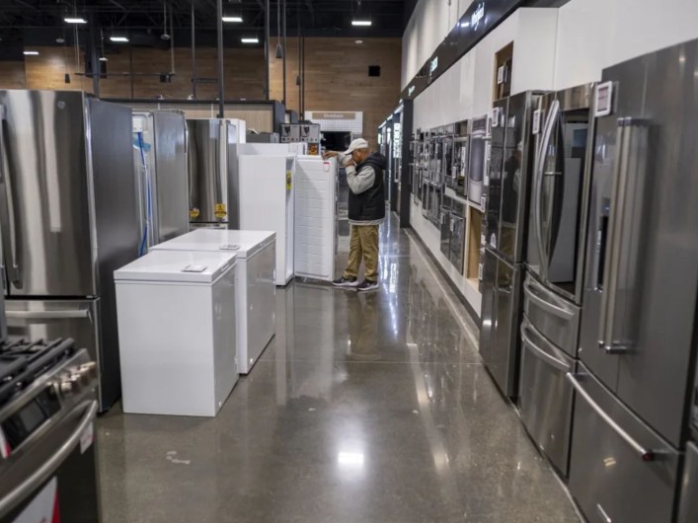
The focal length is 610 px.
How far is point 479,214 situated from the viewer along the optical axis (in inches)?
247

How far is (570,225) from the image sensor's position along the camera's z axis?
125 inches

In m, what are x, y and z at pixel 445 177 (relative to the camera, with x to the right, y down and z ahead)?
(1.18, -1.03, 7.46)

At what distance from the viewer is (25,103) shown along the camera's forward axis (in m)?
3.19

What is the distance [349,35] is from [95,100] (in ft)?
48.8

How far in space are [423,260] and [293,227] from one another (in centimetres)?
269

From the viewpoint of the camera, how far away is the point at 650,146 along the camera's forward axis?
2.18 m

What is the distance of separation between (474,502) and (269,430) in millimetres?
1252

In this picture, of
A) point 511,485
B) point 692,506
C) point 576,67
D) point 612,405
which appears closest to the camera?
point 692,506

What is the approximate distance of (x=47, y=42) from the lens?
1810cm

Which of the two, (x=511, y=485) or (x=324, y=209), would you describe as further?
(x=324, y=209)

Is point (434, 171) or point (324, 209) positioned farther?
point (434, 171)

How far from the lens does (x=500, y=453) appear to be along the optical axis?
10.9 ft

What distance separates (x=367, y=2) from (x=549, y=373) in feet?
50.2

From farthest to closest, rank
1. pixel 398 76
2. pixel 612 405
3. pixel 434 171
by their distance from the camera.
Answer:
pixel 398 76, pixel 434 171, pixel 612 405

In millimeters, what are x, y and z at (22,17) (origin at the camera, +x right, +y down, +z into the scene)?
(-9498, -7101, 17549)

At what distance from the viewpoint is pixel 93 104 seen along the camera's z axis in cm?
334

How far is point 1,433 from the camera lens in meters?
1.41

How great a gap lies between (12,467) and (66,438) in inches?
10.1

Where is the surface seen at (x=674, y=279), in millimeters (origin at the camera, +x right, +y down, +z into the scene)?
(1063, 60, 1998)

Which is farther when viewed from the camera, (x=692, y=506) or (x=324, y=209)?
(x=324, y=209)

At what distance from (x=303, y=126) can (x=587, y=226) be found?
8.84 metres

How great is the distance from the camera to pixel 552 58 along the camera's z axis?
442 cm
